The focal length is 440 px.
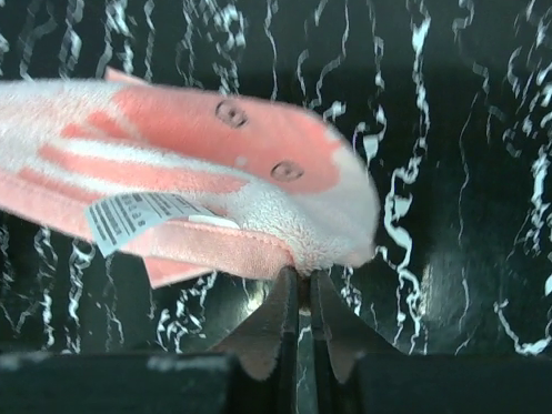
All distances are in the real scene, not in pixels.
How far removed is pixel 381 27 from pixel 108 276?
0.368 m

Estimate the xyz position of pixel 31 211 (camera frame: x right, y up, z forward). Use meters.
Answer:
(-0.119, -0.002, 0.220)

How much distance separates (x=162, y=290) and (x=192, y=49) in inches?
9.75

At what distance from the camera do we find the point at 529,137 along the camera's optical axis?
0.356m

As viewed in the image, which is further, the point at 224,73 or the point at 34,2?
the point at 34,2

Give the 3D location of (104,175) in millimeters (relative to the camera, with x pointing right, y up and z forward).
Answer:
(-82, 15, 217)

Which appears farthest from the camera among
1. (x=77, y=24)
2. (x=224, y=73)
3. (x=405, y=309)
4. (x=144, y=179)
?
(x=77, y=24)

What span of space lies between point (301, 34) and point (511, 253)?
0.280 m

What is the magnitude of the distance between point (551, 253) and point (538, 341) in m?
0.074

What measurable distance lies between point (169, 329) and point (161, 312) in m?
0.018

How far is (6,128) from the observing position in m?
0.223

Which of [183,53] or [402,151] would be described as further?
[183,53]

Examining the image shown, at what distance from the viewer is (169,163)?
0.207 metres

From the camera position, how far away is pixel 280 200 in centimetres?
18.1

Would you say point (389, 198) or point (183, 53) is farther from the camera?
point (183, 53)

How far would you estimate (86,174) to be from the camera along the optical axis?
0.219 metres

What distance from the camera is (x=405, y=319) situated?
37.2 centimetres

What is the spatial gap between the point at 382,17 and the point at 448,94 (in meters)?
0.097

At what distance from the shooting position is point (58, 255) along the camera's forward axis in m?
0.483

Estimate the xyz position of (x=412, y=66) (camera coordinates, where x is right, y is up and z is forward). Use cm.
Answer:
(12.5, 12.9, 39.2)

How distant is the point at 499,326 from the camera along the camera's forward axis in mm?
349

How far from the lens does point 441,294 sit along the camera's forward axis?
1.197 ft

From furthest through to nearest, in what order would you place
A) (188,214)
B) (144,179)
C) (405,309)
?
1. (405,309)
2. (144,179)
3. (188,214)
